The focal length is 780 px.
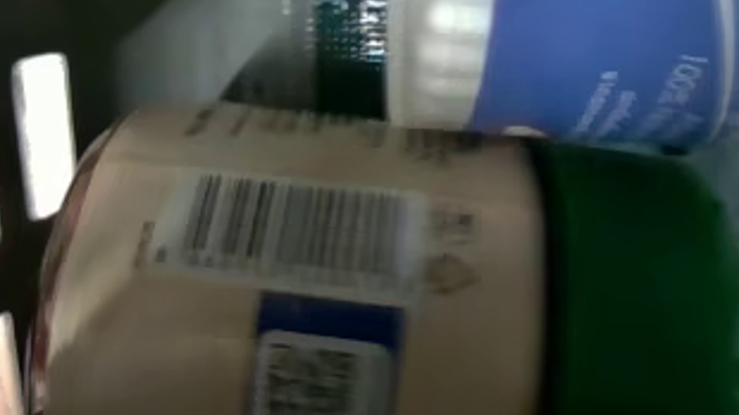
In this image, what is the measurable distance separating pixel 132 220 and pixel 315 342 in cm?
2.7

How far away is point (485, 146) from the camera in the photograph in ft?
0.341

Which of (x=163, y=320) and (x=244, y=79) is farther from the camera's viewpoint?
(x=244, y=79)

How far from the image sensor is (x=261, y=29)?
0.144m

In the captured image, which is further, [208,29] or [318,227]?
[208,29]

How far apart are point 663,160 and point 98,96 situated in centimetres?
9.2

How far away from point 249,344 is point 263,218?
15 millimetres

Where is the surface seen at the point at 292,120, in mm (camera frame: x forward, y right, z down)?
(110, -11, -12)

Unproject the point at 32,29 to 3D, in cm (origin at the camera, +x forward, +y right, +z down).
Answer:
(11.3, -5.0, -2.6)

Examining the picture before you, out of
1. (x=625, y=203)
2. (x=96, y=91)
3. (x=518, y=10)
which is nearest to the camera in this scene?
(x=518, y=10)

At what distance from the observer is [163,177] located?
98mm

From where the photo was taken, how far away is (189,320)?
9.0cm

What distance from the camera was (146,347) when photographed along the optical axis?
3.55 inches

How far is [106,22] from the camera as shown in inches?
5.20

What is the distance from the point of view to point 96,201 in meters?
0.096

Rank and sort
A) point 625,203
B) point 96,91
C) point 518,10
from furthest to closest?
point 96,91 → point 625,203 → point 518,10

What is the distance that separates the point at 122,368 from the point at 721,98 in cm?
7.3

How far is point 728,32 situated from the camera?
74 mm

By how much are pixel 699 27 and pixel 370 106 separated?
0.080 meters

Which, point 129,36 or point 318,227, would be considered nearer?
point 318,227

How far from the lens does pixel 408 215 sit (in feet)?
0.313

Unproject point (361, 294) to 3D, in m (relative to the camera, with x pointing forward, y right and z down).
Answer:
(0.090, -0.001, 0.010)

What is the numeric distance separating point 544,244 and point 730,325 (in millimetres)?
24
